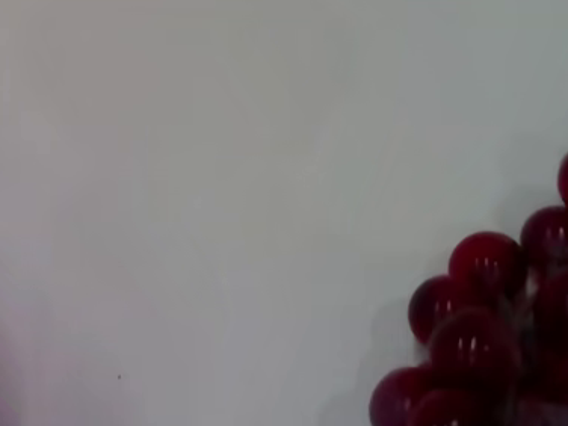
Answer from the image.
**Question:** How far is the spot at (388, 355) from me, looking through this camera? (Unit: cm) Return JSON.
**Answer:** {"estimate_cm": 25.8}

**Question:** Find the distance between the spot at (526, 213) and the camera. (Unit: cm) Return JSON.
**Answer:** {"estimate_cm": 27.3}

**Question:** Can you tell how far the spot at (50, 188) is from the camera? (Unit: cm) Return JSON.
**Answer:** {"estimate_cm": 29.8}

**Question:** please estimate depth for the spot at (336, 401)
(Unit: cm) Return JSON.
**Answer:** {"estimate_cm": 25.3}

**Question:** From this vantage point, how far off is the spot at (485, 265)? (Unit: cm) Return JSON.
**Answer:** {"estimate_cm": 24.4}

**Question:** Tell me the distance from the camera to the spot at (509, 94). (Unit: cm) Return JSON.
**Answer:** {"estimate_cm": 29.4}

